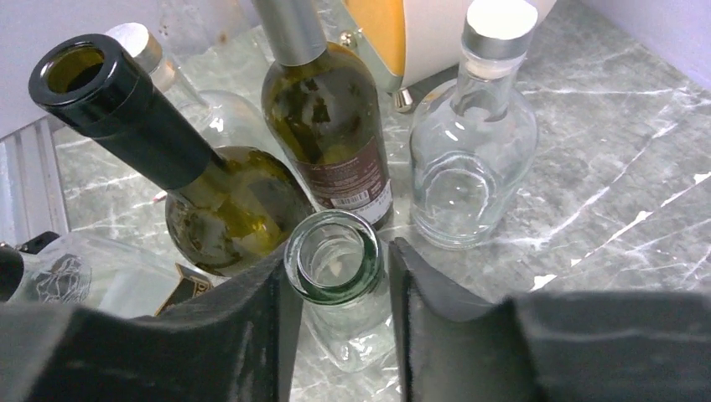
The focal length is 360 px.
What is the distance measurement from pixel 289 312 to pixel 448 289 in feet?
0.17

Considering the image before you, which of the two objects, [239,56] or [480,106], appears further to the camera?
[239,56]

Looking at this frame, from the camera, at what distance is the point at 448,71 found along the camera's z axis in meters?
0.45

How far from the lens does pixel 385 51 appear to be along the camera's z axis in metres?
0.33

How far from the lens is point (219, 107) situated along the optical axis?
26.9cm

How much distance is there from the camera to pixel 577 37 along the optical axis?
0.45 metres

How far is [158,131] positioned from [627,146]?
1.431 feet

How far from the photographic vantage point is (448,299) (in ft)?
0.27

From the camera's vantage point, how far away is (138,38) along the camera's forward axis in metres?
0.20

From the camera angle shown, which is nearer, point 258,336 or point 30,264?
point 258,336

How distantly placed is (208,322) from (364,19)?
34.3cm

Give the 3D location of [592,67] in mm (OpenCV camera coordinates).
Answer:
(274, -157, 428)

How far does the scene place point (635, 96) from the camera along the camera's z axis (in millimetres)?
404

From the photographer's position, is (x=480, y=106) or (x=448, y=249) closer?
(x=480, y=106)

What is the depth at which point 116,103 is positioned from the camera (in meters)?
0.11

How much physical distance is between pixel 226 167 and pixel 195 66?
148mm

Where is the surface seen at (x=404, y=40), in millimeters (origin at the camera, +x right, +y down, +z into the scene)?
(35, -131, 300)

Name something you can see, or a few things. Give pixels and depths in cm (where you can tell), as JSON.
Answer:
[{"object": "squat flask", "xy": [474, 159], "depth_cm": 24.7}, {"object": "clear wine bottle", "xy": [334, 255]}]
